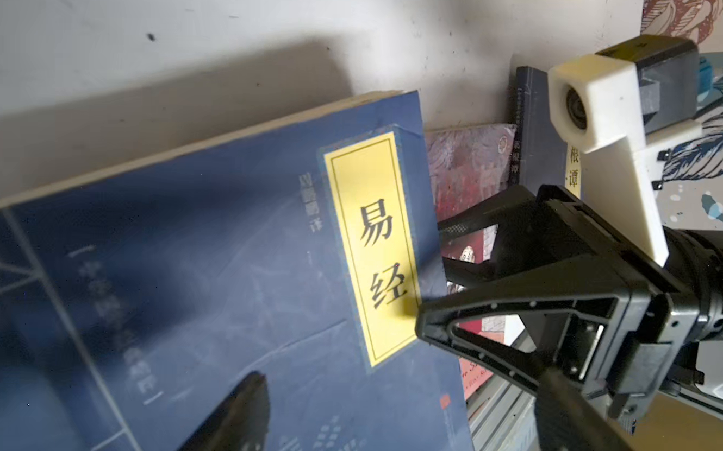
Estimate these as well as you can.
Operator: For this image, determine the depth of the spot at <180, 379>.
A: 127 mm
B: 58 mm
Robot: A
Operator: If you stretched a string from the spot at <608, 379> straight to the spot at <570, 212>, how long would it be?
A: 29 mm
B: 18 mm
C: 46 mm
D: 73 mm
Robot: D
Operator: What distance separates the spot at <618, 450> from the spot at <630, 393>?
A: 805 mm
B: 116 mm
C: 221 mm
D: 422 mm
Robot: B
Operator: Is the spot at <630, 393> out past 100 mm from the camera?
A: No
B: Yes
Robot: B
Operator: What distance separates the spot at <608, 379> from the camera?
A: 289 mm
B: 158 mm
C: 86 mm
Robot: B
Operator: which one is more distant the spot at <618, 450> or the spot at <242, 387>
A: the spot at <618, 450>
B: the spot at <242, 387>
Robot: B
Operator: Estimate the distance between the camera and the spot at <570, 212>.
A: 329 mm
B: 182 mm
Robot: B
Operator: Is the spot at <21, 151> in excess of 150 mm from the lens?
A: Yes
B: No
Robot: B
